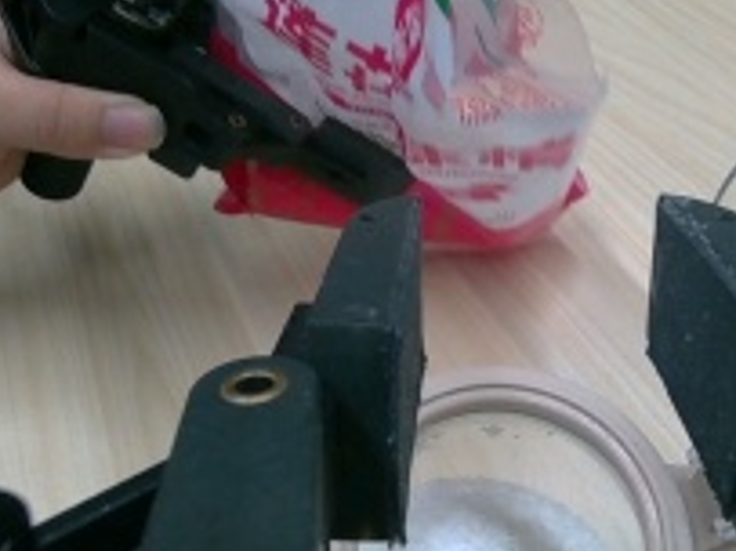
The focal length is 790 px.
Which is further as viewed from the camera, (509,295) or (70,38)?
(509,295)

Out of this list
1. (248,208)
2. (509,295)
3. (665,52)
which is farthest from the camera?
(665,52)

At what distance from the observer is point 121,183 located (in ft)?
1.259

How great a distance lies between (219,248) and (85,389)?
3.09 inches

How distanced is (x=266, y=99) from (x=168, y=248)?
0.127 metres

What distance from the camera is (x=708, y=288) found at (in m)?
0.083

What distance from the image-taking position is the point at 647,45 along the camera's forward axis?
0.433m

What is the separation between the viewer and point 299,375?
0.072 m

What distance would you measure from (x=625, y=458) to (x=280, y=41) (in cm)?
14.5

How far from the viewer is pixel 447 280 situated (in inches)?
12.93

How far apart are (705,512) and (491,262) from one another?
0.177 meters

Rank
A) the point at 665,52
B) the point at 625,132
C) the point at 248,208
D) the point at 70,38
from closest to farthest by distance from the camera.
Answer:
the point at 70,38, the point at 248,208, the point at 625,132, the point at 665,52

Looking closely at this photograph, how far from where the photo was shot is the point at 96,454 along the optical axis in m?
0.292

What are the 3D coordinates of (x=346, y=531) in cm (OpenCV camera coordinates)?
(-0.2, 2.5, 8.1)

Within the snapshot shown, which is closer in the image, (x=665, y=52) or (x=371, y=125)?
(x=371, y=125)

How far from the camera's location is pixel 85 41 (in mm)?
232

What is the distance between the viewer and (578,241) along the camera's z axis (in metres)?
0.338

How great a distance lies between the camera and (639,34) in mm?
441

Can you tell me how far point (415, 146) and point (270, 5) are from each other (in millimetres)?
64

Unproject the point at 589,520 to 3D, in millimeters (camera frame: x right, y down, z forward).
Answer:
(50, 55, 176)

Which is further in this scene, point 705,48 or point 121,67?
point 705,48

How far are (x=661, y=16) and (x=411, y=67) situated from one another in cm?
30.1

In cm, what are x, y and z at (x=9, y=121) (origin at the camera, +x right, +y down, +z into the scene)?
(-10.3, -4.5, 24.1)
